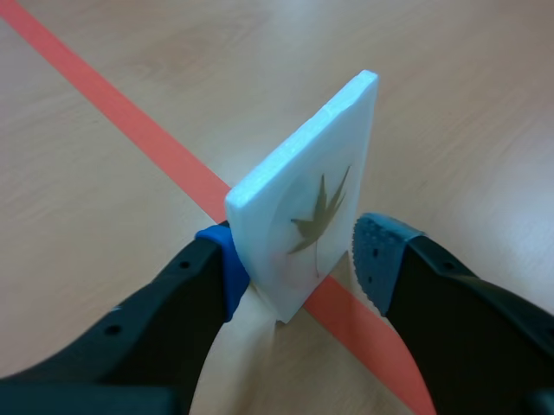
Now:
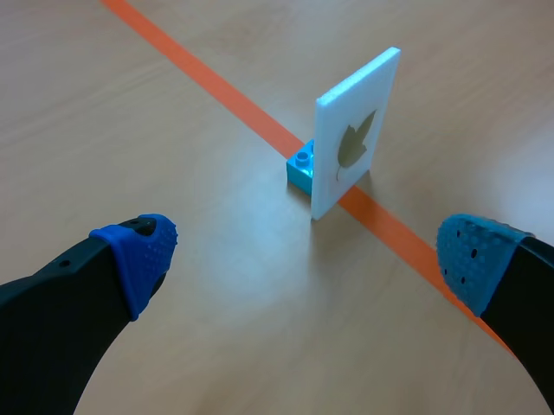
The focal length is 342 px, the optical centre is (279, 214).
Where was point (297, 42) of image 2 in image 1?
[249, 64]
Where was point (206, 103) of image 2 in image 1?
[119, 149]
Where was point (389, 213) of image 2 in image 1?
[378, 318]
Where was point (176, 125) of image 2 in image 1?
[72, 184]
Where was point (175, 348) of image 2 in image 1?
out of view
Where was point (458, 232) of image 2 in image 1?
on the gripper
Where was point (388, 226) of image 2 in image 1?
[376, 341]
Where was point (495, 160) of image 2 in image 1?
[526, 222]
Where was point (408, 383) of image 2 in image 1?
out of view
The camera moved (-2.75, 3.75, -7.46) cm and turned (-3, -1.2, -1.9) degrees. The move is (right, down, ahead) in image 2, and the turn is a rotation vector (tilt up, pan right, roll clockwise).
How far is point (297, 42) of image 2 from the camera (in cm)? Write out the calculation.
Match in image 1: (249, 64)
Lens distortion: small
Without the rotation = (249, 64) rotated by (3, 1.2, 1.9) degrees = (261, 42)
Shift in x = 261 - 297 = -36 px
Pixels from centre = 261 - 279 = -18 px
Depth = (focal length * move right - pixels from centre * move ahead) / shift = (342 * (-2.75) - (-18) * (-7.46)) / (-36) = (-940.5 - 134.28) / (-36) = -1074.78 / (-36) = 29.9 cm
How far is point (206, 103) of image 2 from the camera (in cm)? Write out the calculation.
Match in image 1: (119, 149)
Lens distortion: small
Without the rotation = (119, 149) rotated by (3, 1.2, 1.9) degrees = (128, 126)
Shift in x = 128 - 206 = -78 px
Pixels from centre = 128 - 279 = -151 px
Depth = (focal length * move right - pixels from centre * move ahead) / shift = (342 * (-2.75) - (-151) * (-7.46)) / (-78) = (-940.5 - 1126.46) / (-78) = -2066.96 / (-78) = 26.5 cm
